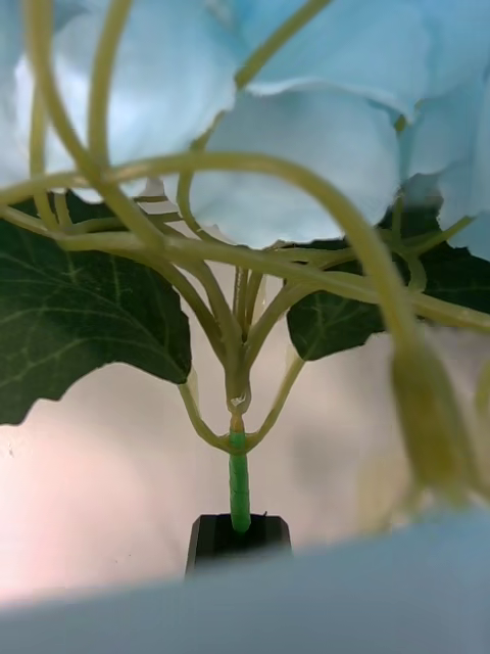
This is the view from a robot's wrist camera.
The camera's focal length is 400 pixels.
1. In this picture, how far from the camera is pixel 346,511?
about 13.9 cm
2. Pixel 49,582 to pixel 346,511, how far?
about 12.0 cm
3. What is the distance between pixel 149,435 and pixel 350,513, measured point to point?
about 7.5 cm
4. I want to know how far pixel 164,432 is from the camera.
about 13.4 cm
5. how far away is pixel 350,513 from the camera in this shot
about 13.9 cm
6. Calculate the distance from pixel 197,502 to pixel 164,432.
about 2.9 cm
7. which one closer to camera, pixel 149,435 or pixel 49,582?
pixel 149,435
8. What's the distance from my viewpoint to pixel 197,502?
about 14.1 cm
